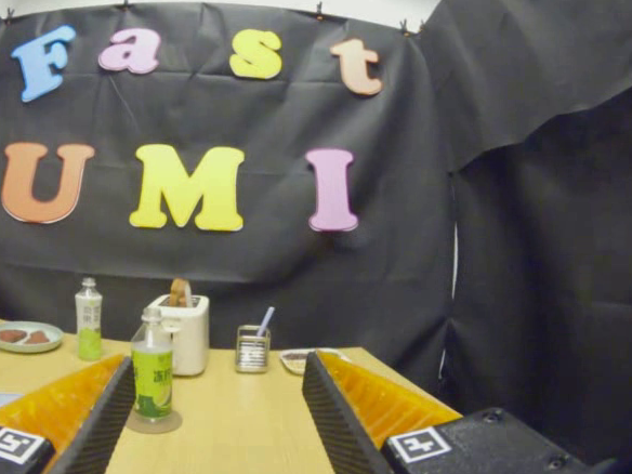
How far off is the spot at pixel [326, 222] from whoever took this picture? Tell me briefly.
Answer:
Depth: 106.4cm.
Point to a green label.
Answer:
[152, 377]
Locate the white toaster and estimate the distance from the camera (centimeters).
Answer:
[184, 332], 67.3cm
